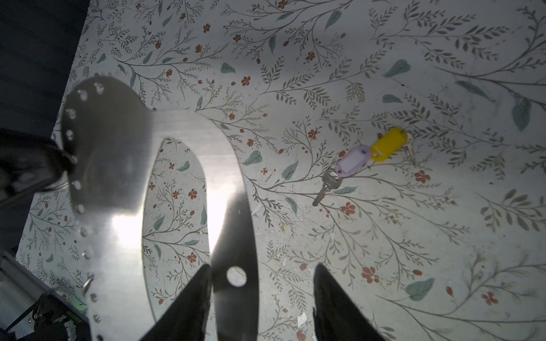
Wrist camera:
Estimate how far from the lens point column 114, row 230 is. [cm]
Maybe 8.3cm.
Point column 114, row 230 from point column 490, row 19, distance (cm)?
That's roughly 40.8cm.
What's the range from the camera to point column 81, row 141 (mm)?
Its depth is about 82mm.
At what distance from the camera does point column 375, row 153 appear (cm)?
About 24.5cm from the camera.
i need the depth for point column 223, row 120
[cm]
32.5cm or so.
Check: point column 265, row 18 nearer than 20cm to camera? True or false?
False.
